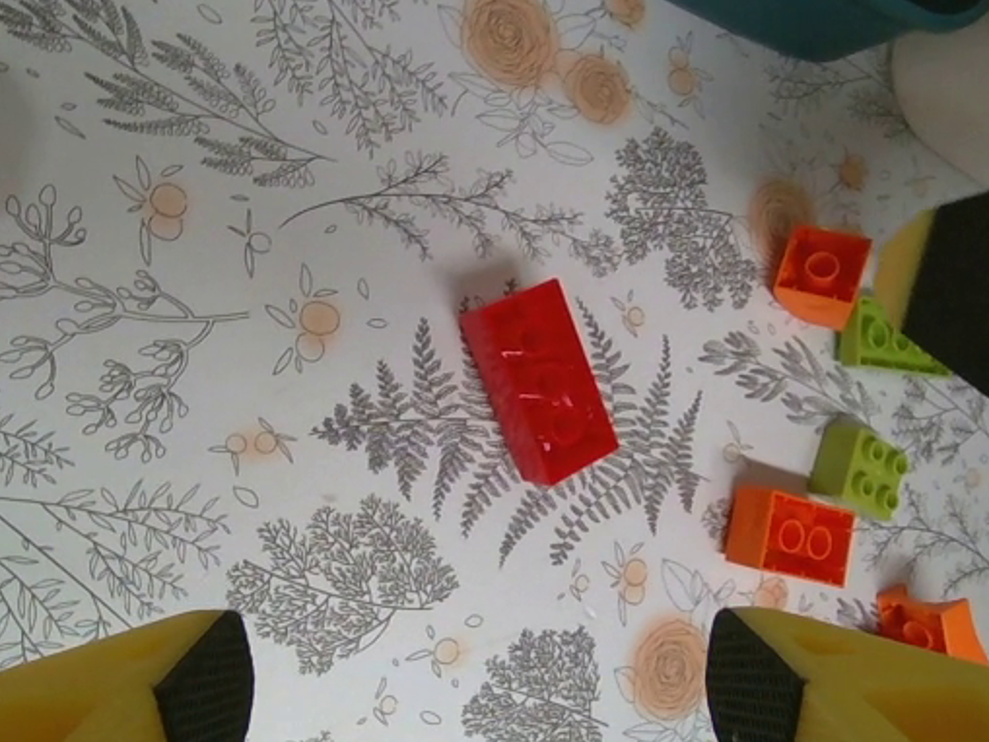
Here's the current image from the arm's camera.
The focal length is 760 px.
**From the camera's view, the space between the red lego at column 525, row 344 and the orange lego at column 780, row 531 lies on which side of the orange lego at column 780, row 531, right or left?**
Left

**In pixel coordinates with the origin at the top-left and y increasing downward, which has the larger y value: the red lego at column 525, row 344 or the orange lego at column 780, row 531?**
The orange lego

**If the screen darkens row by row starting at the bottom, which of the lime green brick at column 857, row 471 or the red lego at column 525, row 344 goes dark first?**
The lime green brick

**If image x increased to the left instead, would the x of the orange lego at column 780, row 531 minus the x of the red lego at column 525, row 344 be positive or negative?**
Negative

